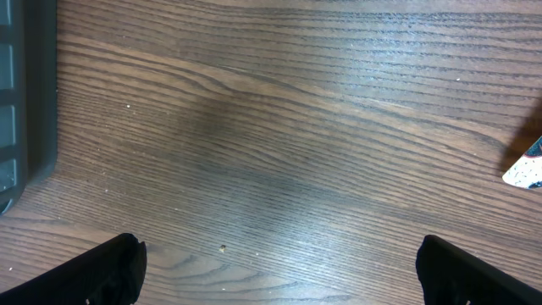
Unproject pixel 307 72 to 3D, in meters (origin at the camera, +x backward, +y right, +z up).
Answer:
(-0.192, 0.025, 0.057)

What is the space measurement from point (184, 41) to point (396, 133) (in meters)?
0.17

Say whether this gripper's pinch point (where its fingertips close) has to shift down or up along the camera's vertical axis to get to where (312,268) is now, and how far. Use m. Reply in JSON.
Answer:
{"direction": "down", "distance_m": 0.065}

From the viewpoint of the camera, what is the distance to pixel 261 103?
201 mm

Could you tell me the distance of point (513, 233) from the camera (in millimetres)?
208

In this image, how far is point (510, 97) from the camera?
0.597 ft

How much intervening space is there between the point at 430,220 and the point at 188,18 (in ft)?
0.77

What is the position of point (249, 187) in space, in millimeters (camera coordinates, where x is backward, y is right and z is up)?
(-221, -18, -27)

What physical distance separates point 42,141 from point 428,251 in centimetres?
25.7

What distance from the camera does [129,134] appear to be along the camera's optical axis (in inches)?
8.64

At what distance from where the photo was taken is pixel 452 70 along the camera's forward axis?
18.2 centimetres

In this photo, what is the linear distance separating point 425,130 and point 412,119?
0.01 meters

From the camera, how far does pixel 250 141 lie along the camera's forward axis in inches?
8.28

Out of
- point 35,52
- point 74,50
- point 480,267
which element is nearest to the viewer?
point 480,267

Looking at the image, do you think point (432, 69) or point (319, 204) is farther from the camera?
point (319, 204)

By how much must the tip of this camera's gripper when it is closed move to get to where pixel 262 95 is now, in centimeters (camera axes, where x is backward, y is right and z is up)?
(-10.4, -0.6, 7.6)

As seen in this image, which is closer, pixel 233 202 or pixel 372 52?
pixel 372 52

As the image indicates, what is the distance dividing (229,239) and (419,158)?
6.50 inches

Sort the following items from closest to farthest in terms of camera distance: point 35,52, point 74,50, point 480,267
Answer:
1. point 480,267
2. point 35,52
3. point 74,50

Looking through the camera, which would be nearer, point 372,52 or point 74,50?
point 372,52

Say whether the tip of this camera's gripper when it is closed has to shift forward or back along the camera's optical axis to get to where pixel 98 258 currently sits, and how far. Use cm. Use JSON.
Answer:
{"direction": "back", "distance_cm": 2.2}

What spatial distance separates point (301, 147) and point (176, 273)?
0.17 m

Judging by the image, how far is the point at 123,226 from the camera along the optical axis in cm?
24.5

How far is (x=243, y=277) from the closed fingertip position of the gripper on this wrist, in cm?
17.2

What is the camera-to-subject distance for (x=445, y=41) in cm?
17.7

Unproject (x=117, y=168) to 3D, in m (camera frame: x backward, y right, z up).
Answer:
(-0.229, -0.130, -0.012)

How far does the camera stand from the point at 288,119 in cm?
20.2
